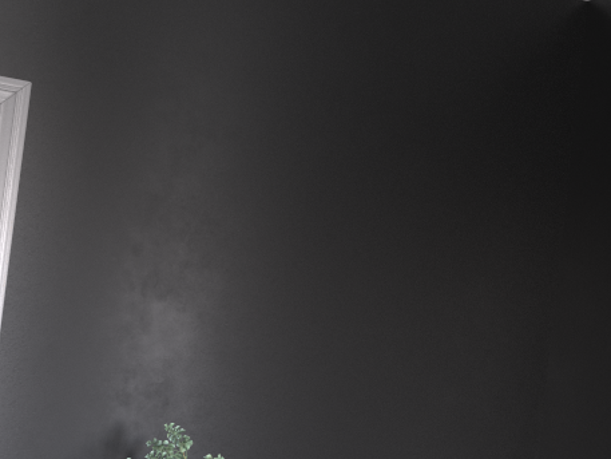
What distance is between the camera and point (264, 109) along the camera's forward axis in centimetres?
573

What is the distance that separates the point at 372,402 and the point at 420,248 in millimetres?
809

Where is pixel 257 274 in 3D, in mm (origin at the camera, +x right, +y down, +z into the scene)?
(-229, 218, 5647)

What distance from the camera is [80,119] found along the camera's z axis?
5.41 metres

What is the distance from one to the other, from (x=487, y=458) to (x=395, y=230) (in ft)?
4.14

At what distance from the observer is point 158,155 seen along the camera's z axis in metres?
5.53

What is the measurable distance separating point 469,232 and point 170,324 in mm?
1632

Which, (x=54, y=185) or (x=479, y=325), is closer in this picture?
(x=54, y=185)

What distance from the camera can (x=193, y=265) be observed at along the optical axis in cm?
554

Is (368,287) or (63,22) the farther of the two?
(368,287)

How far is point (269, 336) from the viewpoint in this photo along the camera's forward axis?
5.64m

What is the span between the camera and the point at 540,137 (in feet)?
20.5

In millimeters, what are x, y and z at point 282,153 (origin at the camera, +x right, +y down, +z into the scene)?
(-109, -362, 5742)

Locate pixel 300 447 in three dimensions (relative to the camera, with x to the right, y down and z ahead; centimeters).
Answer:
(-3, 105, 565)

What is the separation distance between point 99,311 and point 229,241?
0.70 metres

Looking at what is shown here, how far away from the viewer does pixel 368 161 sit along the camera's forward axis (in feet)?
19.3

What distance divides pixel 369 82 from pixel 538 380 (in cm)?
177

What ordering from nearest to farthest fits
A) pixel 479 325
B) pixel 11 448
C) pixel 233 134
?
pixel 11 448 → pixel 233 134 → pixel 479 325

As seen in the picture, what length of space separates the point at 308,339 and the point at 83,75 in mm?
1613

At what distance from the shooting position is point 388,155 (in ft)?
19.5

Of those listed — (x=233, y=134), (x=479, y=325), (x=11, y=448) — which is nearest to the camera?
(x=11, y=448)

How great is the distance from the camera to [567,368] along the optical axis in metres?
6.00

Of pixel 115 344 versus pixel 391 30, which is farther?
pixel 391 30
